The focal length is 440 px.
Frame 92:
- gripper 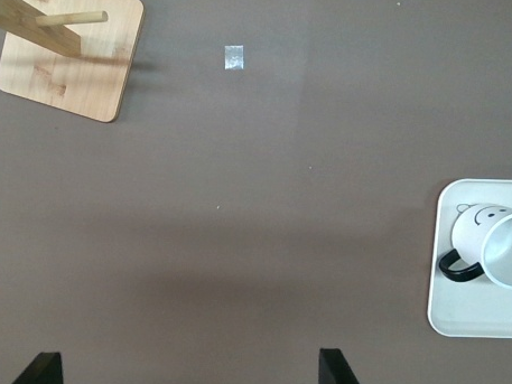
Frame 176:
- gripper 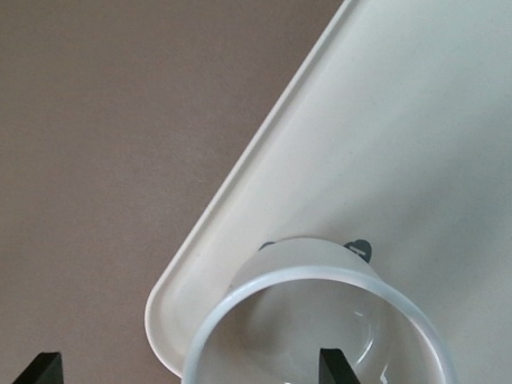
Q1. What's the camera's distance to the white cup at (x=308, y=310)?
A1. Around 9.1 inches.

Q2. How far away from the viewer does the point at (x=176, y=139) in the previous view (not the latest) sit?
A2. Around 22.3 inches.

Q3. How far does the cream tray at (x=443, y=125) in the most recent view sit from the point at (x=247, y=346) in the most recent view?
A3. Around 6.0 inches.

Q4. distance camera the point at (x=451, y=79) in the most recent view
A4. Around 8.8 inches.

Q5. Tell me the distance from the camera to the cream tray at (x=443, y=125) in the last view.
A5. Around 8.9 inches.

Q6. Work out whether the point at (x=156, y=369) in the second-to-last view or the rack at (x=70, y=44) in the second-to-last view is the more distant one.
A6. The point at (x=156, y=369) in the second-to-last view.

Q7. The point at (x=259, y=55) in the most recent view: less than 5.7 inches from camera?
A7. Nope.

